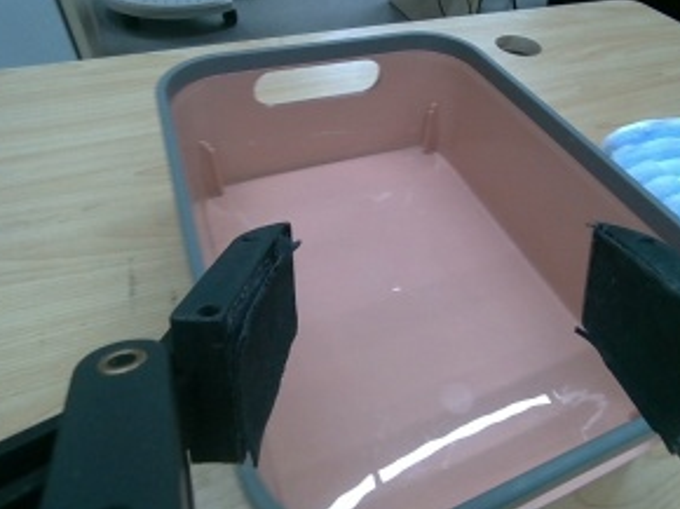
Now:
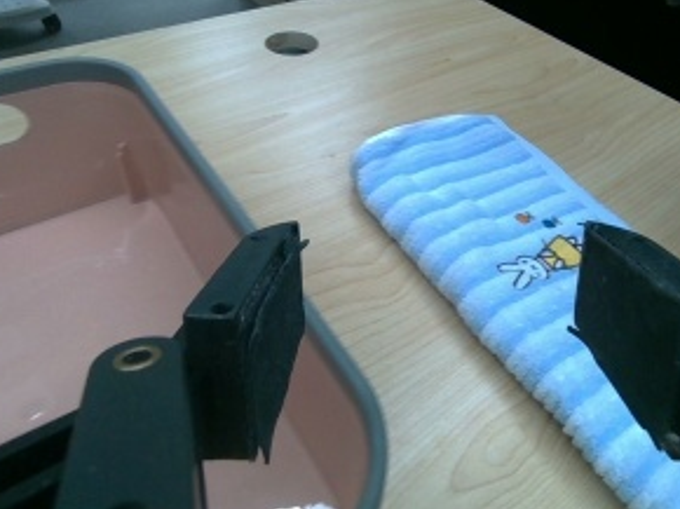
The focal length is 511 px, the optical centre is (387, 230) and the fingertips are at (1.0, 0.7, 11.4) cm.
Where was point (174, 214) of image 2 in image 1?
[464, 166]
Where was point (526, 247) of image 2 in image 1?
out of view
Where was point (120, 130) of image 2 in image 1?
[439, 92]
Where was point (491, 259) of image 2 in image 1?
out of view
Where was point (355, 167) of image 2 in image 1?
[609, 149]
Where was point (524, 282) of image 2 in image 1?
out of view
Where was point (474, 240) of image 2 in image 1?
out of view
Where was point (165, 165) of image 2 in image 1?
[472, 124]
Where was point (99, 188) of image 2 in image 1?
[401, 138]
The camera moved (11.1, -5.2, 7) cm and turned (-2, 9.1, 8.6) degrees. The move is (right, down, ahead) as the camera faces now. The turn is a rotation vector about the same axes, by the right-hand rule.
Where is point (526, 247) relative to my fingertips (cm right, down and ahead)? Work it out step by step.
In image 1: out of view, so can't triangulate
Estimated depth ~ 29.0 cm
Right of the camera = (x - centre x) * depth / focal length = (526 - 387) * 29.0 / 511 = 7.9 cm
Down from the camera = (y - centre y) * depth / focal length = (247 - 230) * 29.0 / 511 = 1.0 cm
Offset = (right, down, depth) - fingertips = (7.9, 1.0, 29.0) - (1.0, 0.7, 11.4) = (6.9, 0.3, 17.6) cm
Would the fingertips close on that exact spot? no
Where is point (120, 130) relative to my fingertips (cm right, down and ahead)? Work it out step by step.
In image 1: (439, 92)
Lens distortion: small
With the camera's turn undone = (439, 92) rotated by (2, -9.1, -8.6) degrees = (335, 73)
Parallax in x = 335 - 120 = 215 px
Pixels from centre = 335 - 387 = -52 px
Depth = (focal length * move right - pixels from centre * move ahead) / parallax = (511 * 11.1 - (-52) * 7) / 215 = (5672.1 - (-364)) / 215 = 6036.1 / 215 = 28.1 cm
Right of the camera = (x - centre x) * depth / focal length = (120 - 387) * 28.1 / 511 = -14.7 cm
Down from the camera = (y - centre y) * depth / focal length = (130 - 230) * 28.1 / 511 = -5.5 cm
Offset = (right, down, depth) - fingertips = (-14.7, -5.5, 28.1) - (1.0, 0.7, 11.4) = (-15.7, -6.2, 16.7) cm
Would the fingertips close on that exact spot? no
